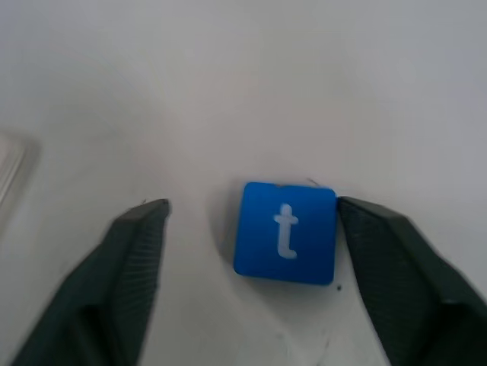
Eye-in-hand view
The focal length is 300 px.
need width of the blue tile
About 3.5 cm.
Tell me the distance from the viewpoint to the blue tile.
About 11.0 cm.
